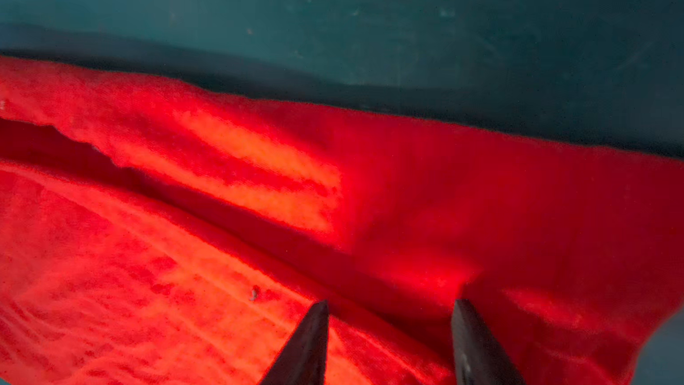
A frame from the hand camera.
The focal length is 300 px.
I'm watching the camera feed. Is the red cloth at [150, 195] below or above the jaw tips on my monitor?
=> above
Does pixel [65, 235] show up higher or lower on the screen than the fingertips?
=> higher
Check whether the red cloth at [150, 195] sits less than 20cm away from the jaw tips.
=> yes
